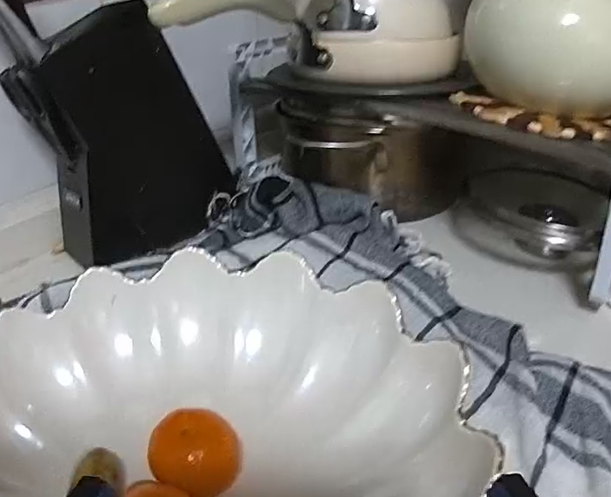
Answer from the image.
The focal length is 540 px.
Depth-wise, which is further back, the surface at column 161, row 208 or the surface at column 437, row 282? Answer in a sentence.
The surface at column 161, row 208 is the farther one.
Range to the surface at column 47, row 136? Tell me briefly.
Estimated at 41.6 centimetres.
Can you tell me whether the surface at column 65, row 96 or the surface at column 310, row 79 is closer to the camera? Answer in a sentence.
I'd say the surface at column 65, row 96.
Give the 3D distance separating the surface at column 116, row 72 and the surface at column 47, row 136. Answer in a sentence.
They're about 8.3 centimetres apart.
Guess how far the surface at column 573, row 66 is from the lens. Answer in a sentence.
The surface at column 573, row 66 sits about 35.9 centimetres away.
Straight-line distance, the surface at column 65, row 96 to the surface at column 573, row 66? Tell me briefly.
Roughly 38.6 centimetres in a straight line.
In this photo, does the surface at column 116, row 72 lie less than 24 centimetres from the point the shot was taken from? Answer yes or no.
no
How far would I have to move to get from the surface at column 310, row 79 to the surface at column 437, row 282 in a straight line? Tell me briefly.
Straight line: 23.0 centimetres.
